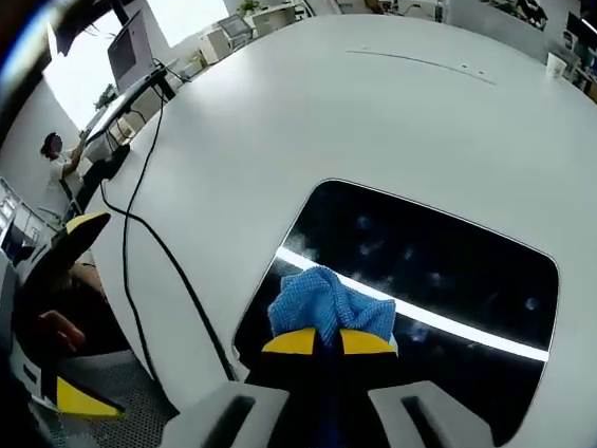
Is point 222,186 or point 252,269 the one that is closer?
point 252,269

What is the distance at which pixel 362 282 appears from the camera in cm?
13.2

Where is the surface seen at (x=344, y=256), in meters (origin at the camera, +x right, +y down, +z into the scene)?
(0.031, 0.021, 0.144)

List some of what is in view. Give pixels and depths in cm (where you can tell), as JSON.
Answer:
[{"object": "mirror", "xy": [441, 269]}, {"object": "white counter", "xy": [388, 120], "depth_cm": 20.5}, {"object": "blue cleaning cloth", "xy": [331, 304], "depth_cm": 11.0}]

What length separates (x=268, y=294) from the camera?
0.14 meters

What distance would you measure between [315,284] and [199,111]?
1.292 feet

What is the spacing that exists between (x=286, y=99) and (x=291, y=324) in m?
0.28

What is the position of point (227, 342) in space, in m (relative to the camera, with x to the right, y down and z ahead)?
(-0.053, 0.085, 0.138)

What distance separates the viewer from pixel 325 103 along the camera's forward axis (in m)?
0.25

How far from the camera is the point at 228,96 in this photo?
13.51 inches

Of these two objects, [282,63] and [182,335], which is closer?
[182,335]

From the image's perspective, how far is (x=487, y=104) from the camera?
0.623ft

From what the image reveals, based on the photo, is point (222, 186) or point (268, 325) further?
point (222, 186)

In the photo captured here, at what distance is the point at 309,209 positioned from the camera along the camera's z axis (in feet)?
0.56

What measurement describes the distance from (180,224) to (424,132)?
0.881ft

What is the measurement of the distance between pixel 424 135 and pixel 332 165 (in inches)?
3.98

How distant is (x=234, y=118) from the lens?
287 millimetres

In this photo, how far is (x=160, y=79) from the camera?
0.57 metres
